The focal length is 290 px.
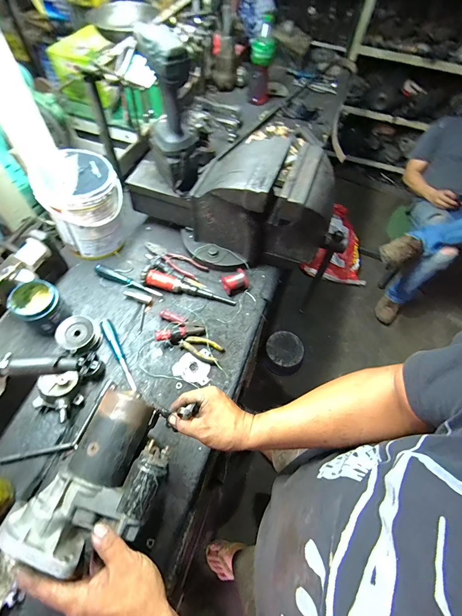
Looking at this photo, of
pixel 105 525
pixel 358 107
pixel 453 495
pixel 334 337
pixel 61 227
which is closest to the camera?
pixel 453 495

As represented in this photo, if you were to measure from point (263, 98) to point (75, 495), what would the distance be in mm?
1423

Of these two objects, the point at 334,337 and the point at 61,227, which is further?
the point at 334,337

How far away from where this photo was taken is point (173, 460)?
1.937 feet

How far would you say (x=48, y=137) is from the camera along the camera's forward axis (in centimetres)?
76.3

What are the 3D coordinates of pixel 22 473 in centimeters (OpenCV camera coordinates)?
(-39.1, 31.0, 54.7)

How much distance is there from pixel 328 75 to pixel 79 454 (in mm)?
1734

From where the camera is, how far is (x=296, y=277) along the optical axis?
71.63 inches

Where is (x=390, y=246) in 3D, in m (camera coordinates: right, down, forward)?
(0.741, -0.286, 1.353)

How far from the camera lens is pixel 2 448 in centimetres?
56.0

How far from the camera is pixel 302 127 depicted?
1093 mm

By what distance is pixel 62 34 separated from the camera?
4.217ft

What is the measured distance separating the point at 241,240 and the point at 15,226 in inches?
34.35

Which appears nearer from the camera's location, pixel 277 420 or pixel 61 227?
pixel 277 420

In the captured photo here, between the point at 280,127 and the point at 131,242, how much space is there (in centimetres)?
72.7

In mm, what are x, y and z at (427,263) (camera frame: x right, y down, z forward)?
(988, -222, 1465)

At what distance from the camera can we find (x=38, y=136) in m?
0.734

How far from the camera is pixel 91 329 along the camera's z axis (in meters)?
0.656

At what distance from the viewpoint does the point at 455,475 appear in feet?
0.706

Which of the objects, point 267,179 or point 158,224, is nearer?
point 267,179

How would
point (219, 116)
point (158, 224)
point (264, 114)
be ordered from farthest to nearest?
point (264, 114) → point (219, 116) → point (158, 224)

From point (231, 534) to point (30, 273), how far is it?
1188 mm

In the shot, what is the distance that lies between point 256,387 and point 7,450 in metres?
1.041
